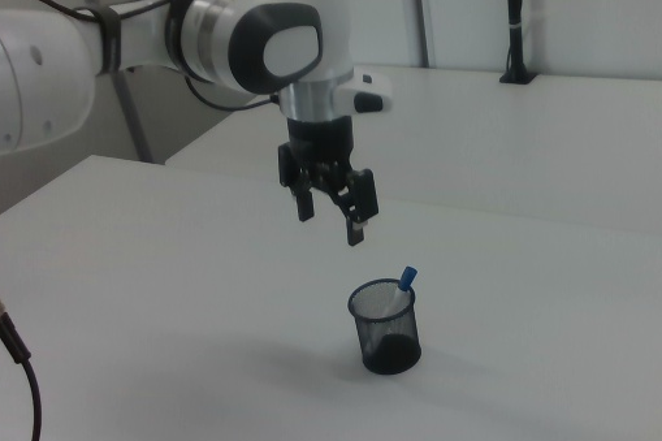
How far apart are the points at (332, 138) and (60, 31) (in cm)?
33.9
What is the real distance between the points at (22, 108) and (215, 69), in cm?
22.1
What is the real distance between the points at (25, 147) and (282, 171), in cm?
40.4
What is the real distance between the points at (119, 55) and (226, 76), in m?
0.107
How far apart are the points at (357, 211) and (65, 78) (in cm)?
38.7
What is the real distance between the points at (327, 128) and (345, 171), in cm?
6.1
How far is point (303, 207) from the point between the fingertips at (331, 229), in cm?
4.7
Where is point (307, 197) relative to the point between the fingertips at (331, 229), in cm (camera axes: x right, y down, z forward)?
-3.1, -4.2, 1.0
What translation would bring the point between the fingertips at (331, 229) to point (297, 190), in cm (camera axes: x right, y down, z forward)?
-4.2, -4.9, -0.8
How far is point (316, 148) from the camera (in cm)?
89.4
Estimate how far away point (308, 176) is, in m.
0.950
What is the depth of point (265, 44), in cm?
75.0
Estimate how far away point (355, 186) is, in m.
0.901
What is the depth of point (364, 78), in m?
0.879
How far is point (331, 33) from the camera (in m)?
0.824
